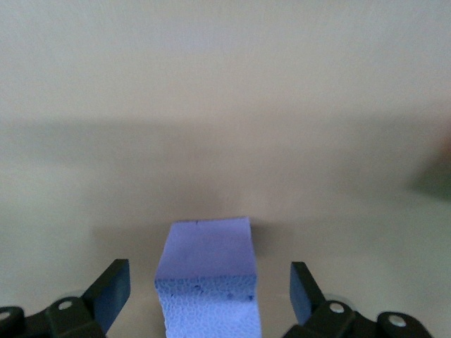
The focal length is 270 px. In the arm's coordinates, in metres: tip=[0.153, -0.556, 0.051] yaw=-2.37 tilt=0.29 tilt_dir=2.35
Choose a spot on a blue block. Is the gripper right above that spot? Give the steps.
Blue block: at (206, 278)
Going straight down, the gripper lands at: (210, 275)
Gap right in the picture ≈ -0.002 m
Gap up in the picture ≈ 0.004 m
Picture right, in the arm's axes = (cos(yaw), sin(yaw)) = (cos(-2.37), sin(-2.37)) = (-0.717, -0.697)
Picture up, in the arm's axes = (-sin(yaw), cos(yaw)) = (0.697, -0.717)
Move = gap right · picture right + gap up · picture up = -0.002 · (-0.717, -0.697) + 0.004 · (0.697, -0.717) = (0.004, -0.001) m
New position = tip + move = (0.153, -0.556) + (0.004, -0.001) = (0.157, -0.557) m
Distance to move = √(0.004² + (-0.001)²) = 0.004 m
Lined up (within 0.02 m)? 0.004 < 0.02, so yes
